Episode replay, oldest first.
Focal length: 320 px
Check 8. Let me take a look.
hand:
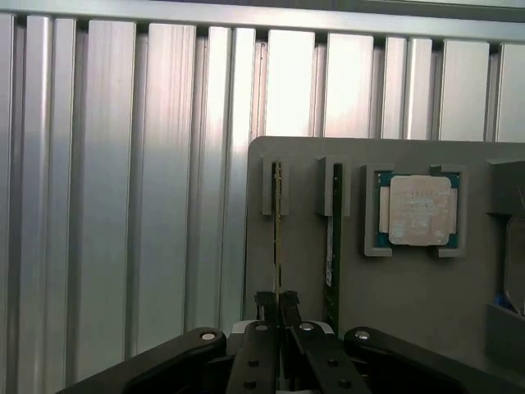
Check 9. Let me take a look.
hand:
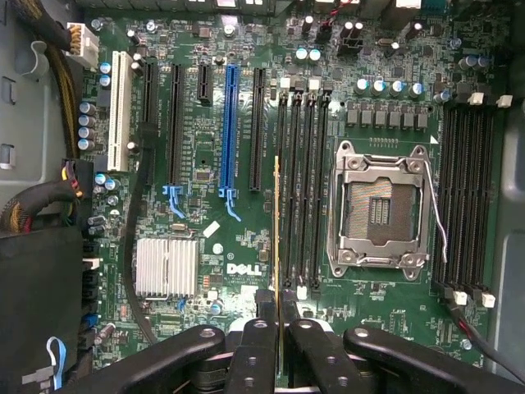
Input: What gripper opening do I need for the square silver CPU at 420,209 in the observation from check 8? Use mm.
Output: About 39 millimeters.
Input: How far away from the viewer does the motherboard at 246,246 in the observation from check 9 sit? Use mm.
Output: About 248 millimeters.
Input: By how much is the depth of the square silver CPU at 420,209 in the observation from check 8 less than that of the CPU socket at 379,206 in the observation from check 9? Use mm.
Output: 46 millimeters.
